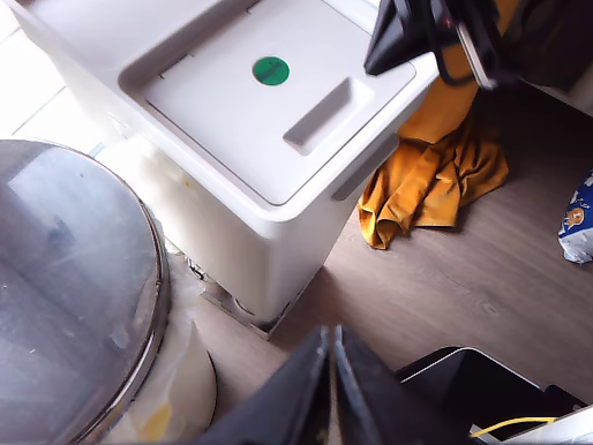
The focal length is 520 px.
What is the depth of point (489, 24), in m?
0.268
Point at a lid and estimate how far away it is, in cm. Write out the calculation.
Location: (50, 273)
Edge pixels: (51, 144), (51, 443)
Size in the image = 443 − 144 = 299 px
True size ≈ 24.6 cm
Depth = focal length × true size / size in the image = 520 × 24.6 / 299 = 42.8 cm
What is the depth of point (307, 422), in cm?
9.1
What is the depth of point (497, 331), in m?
1.139
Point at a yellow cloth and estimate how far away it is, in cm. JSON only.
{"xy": [440, 167], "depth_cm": 127.3}
